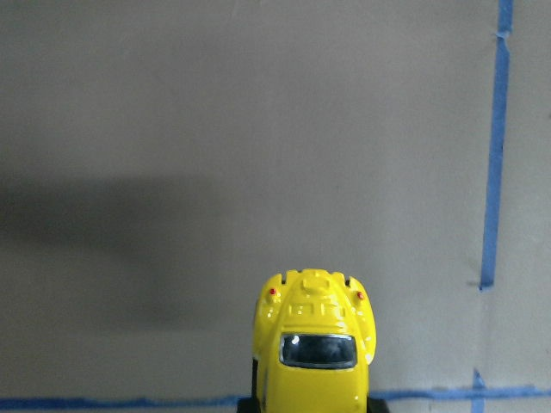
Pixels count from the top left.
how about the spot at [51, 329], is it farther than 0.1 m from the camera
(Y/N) Y.
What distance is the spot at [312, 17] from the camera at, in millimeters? Approximately 264 mm.
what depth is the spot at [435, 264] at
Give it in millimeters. That's 289 mm.
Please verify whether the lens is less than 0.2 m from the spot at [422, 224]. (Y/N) N.
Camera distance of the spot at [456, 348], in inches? The depth is 11.8 in.
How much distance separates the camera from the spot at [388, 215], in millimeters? 283 mm, roughly.
